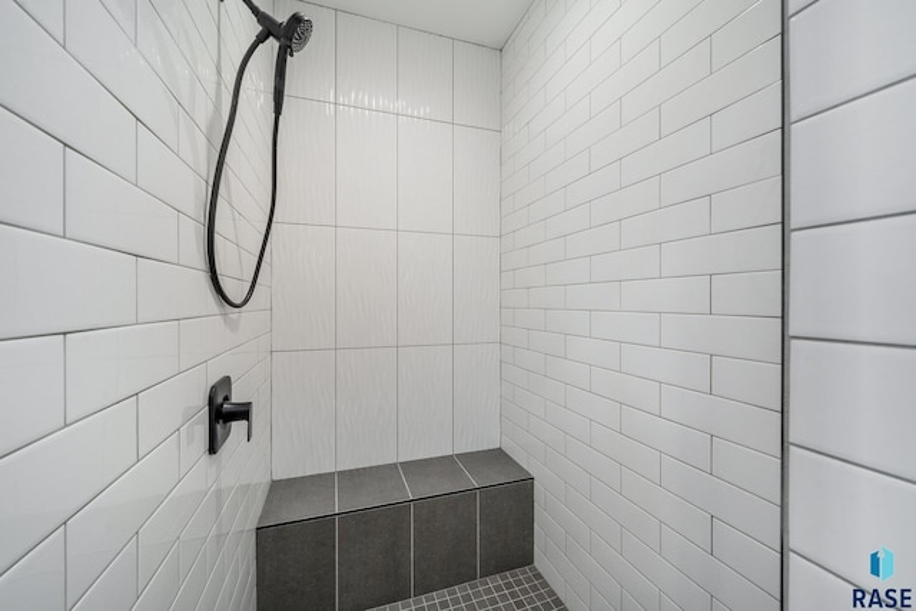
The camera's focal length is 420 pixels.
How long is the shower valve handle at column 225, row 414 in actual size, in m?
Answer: 0.187
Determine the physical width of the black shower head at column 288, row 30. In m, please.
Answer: 0.094
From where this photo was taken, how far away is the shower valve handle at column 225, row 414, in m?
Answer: 1.055
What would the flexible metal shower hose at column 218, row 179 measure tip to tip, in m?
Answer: 0.640
